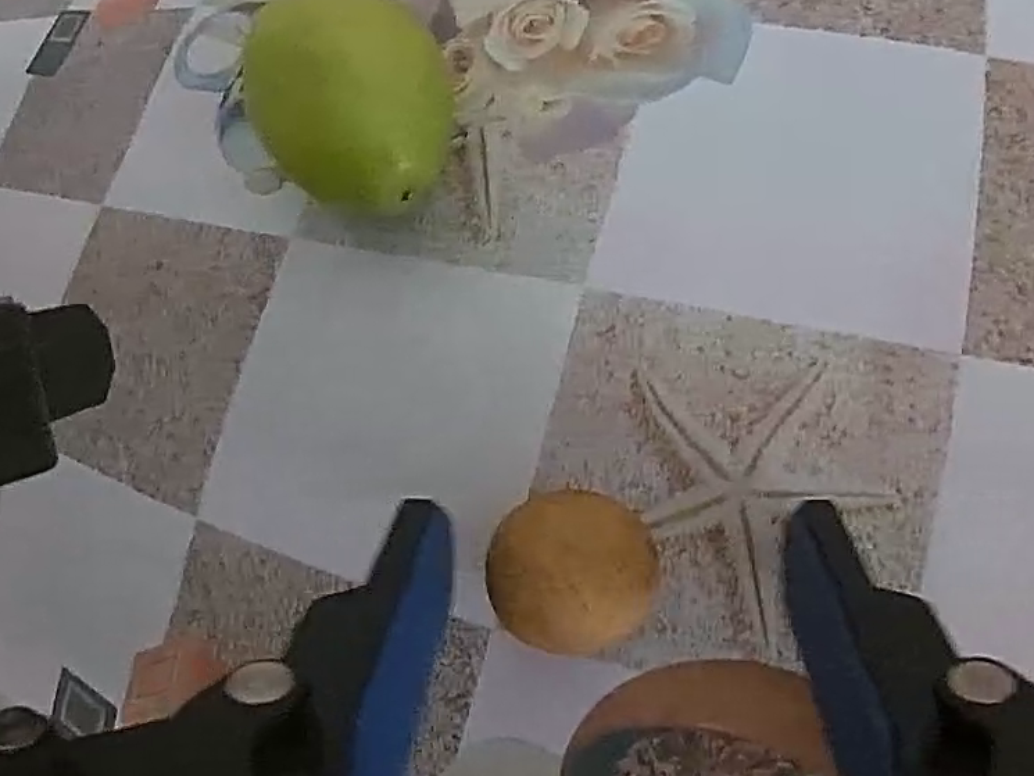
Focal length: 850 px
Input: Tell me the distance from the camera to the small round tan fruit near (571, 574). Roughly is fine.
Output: 11 centimeters
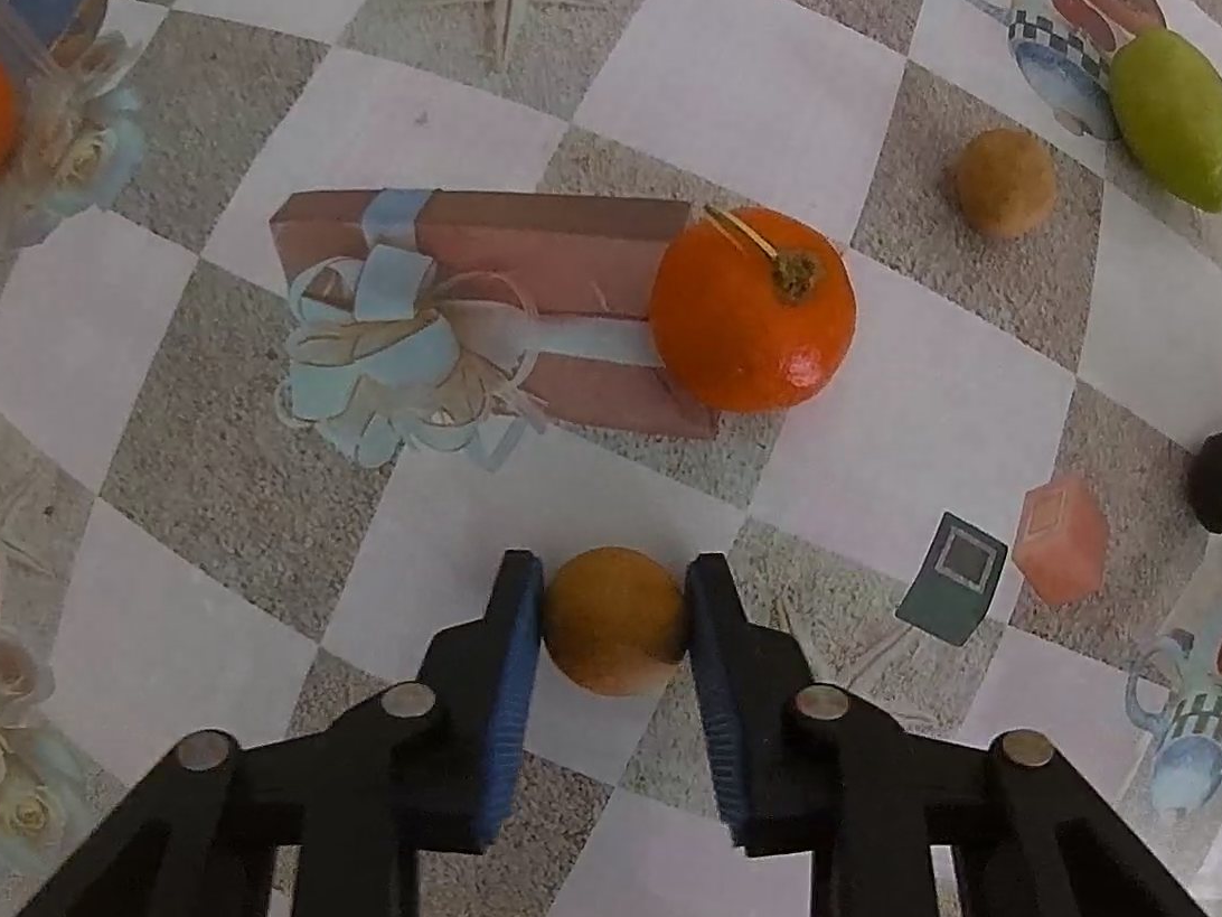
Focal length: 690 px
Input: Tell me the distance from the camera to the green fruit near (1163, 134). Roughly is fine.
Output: 13 centimeters
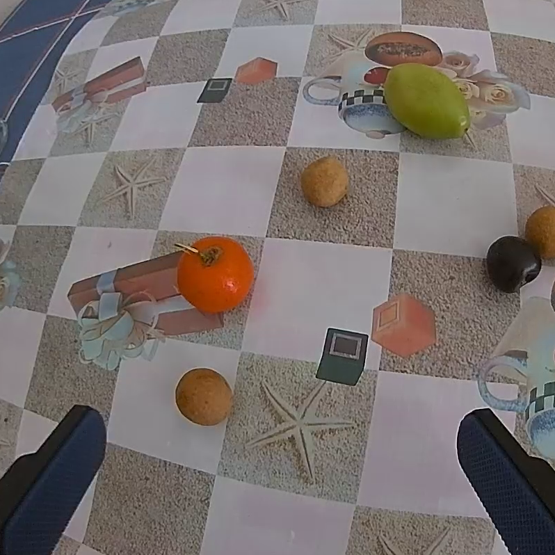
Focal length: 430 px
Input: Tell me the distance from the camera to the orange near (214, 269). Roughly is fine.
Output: 19 centimeters
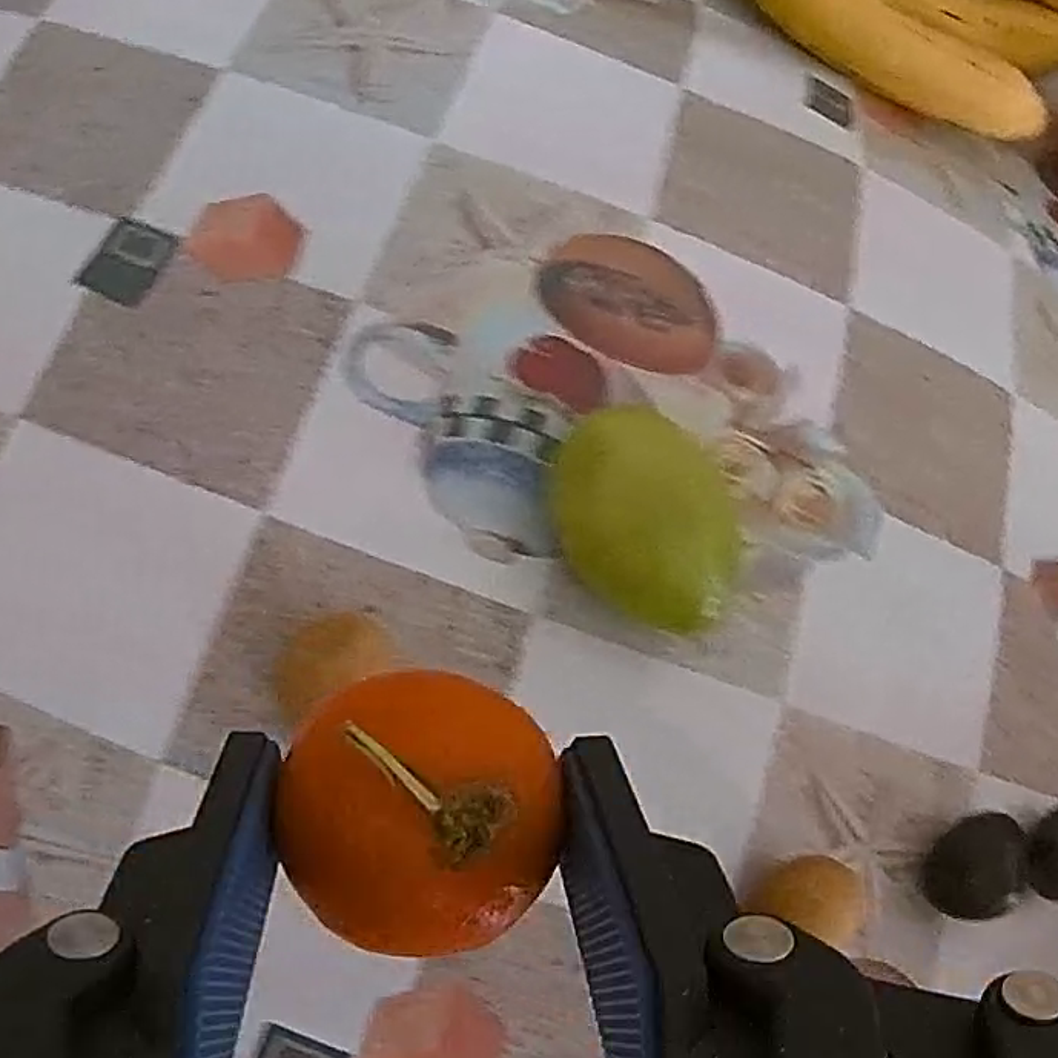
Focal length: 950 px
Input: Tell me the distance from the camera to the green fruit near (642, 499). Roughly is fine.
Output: 19 centimeters
